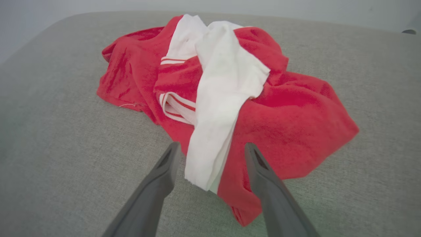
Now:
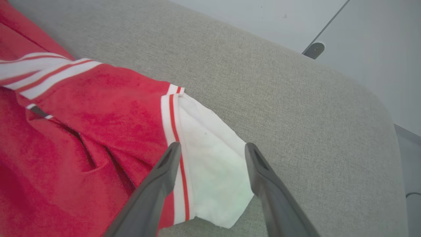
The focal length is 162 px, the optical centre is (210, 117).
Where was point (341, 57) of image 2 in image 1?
out of view
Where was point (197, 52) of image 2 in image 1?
[322, 43]
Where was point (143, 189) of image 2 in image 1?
on the gripper
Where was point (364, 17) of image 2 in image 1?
out of view
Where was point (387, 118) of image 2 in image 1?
out of view
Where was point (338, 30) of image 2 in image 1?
out of view
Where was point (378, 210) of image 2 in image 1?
out of view
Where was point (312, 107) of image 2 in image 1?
out of view
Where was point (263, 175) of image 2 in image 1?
on the gripper
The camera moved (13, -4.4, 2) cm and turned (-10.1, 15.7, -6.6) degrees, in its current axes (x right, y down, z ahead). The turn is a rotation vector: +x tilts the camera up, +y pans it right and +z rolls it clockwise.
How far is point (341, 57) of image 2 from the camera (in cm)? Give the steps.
In image 1: out of view, so can't triangulate
Depth by eye ≈ 45.7 cm
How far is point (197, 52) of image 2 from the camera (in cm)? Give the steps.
In image 1: (322, 43)
Lens distortion: small
Corrected for the turn = (322, 43) rotated by (10.1, -15.7, 6.6) degrees = (281, 30)
Shift in x = 281 − 197 = 84 px
Pixels from centre = 281 − 210 = 71 px
Depth = (focal length × move right − pixels from centre × move ahead) / shift = (162 × 13 − 71 × 2) / 84 = (2106 − 142) / 84 = 1964 / 84 = 23.4 cm
